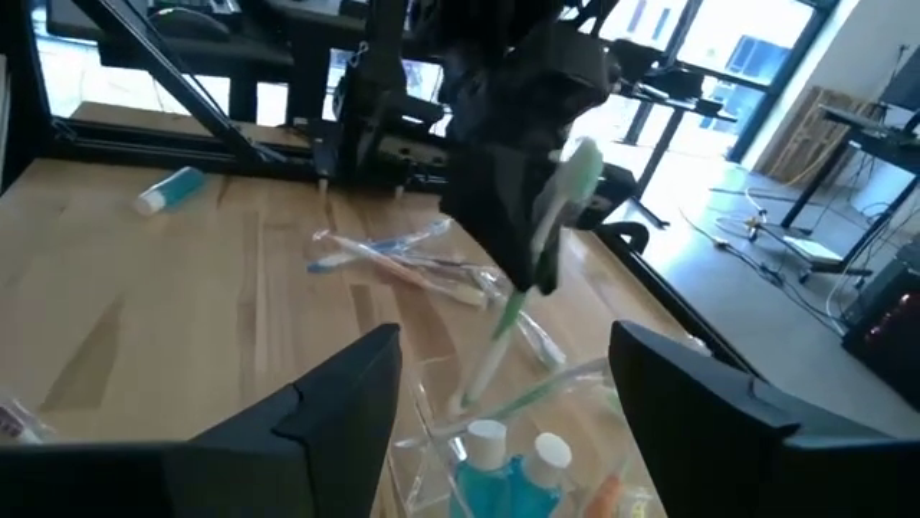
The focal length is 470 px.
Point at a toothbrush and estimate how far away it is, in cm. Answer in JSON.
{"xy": [569, 187], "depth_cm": 26.0}
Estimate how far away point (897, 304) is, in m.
2.379
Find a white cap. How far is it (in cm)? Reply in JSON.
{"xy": [548, 461], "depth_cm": 24.7}
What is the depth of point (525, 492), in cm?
25.3
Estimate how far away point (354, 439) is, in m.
0.074
